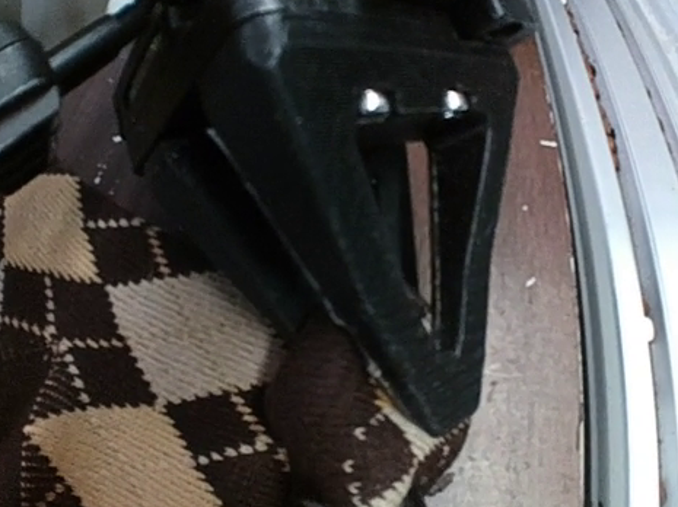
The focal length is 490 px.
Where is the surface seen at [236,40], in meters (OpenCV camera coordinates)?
(-0.014, -0.029, 0.062)

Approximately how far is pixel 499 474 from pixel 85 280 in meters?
0.116

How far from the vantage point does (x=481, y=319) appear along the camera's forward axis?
95 millimetres

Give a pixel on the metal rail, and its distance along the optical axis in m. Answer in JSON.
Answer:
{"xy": [640, 328], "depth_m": 0.125}

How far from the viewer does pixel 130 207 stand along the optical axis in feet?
0.473

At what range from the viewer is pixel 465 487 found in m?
0.105

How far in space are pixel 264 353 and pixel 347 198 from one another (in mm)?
56

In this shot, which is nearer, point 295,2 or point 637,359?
point 295,2

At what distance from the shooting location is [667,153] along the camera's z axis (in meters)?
0.160

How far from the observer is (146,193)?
14.7cm

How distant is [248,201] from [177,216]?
17 mm

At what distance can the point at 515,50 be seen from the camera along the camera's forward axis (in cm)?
18.9

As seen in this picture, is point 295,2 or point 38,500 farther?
point 38,500

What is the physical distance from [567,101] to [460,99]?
115mm

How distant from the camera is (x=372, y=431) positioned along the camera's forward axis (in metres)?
0.081

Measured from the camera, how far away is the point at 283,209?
0.073 m

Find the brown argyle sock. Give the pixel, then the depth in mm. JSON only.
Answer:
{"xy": [101, 372], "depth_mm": 106}

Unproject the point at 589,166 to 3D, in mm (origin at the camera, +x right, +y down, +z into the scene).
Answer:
(88, -31, 155)
